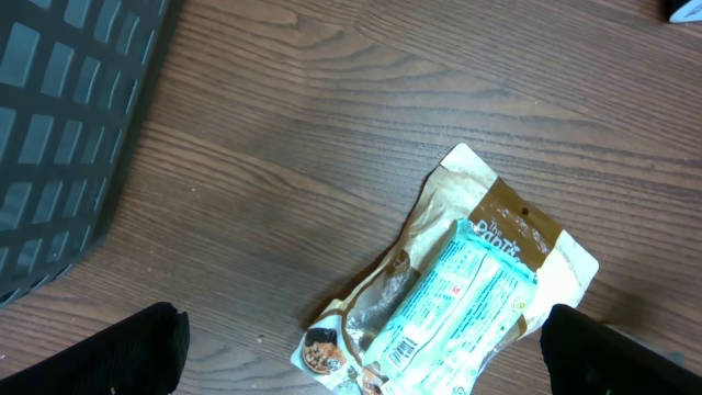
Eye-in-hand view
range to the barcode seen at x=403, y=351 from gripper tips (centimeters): 18.1
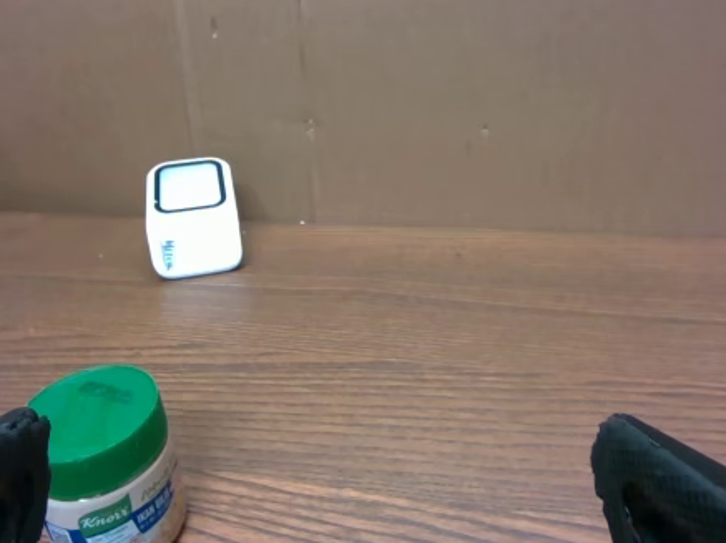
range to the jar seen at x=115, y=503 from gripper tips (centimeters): 19.7
